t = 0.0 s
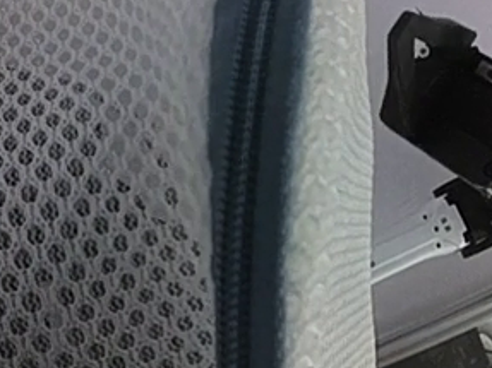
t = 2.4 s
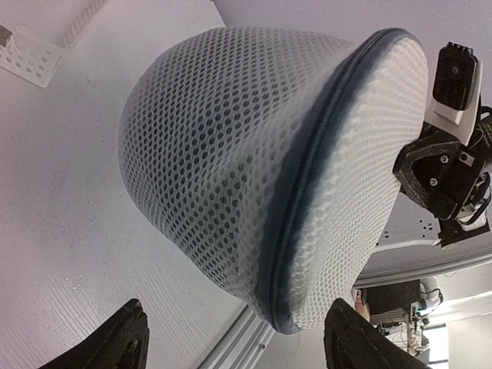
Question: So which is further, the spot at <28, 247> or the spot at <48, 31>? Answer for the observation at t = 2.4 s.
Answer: the spot at <48, 31>

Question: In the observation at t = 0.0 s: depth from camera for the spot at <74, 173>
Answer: 0.092 m

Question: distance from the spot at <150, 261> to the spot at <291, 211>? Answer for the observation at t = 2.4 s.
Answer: 0.289 m

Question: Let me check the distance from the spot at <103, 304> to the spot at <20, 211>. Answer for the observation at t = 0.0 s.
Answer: 0.020 m

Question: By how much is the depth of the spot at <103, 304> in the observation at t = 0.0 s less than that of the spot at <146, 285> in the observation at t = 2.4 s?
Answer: 0.210 m

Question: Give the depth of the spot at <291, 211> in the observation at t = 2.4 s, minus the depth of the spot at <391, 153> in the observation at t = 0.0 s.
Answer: -0.656 m

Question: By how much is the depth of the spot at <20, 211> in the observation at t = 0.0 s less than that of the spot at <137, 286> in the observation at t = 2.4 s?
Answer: 0.199 m

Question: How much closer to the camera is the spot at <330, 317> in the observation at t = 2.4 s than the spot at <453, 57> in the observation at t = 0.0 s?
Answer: 0.190 m

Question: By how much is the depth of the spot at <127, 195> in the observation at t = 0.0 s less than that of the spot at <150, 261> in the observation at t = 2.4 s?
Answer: 0.226 m

